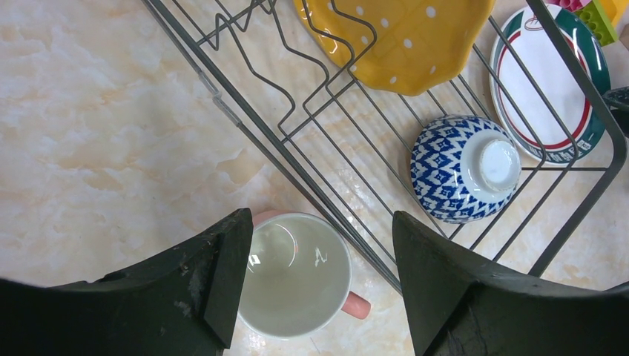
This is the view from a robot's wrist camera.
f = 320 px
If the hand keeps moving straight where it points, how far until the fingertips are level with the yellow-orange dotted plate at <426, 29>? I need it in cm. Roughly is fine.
About 15 cm along the axis.
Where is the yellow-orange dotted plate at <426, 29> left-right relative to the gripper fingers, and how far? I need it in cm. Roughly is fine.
Should be 8 cm right.
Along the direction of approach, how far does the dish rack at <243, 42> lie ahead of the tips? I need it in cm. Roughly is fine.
21 cm or so.
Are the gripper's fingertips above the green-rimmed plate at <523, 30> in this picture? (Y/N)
N.
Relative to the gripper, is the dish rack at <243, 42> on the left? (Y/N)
Y.
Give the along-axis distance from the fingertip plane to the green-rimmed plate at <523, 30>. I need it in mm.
Looks like 316 mm.
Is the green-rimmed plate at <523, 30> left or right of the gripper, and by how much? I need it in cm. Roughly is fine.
Best guess: 25 cm right.
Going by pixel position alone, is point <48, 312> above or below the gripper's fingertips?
In the image, point <48, 312> is below the gripper's fingertips.
